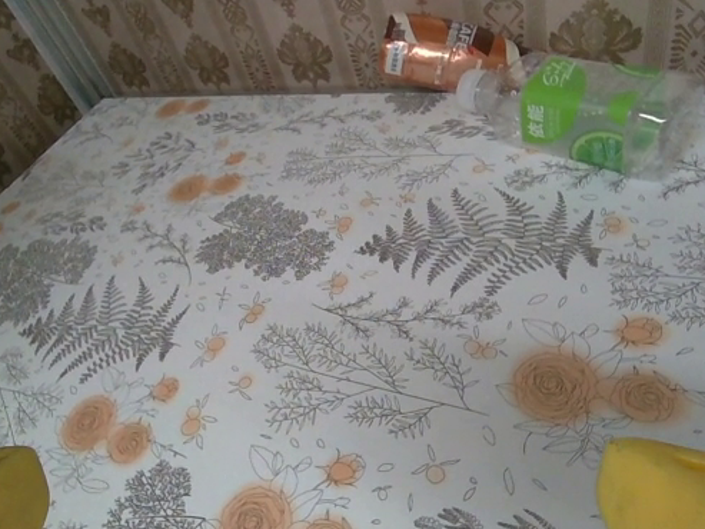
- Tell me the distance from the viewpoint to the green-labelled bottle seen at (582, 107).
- About 36.6 centimetres.
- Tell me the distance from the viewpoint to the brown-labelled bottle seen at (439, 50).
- About 46.5 centimetres.
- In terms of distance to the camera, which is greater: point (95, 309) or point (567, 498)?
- Point (95, 309).
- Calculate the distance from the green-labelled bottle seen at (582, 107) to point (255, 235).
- About 25.2 centimetres.
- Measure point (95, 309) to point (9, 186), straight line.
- About 30.7 centimetres.
